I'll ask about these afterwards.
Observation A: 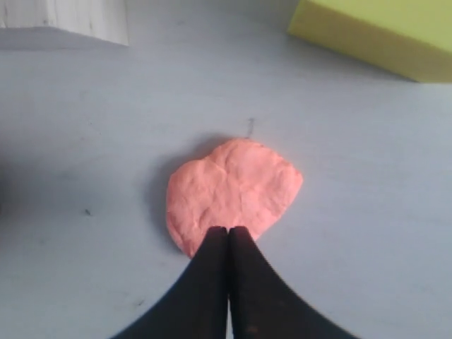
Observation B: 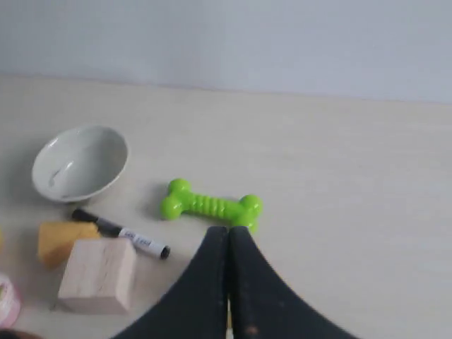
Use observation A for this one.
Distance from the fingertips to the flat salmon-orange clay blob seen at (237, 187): 35mm.
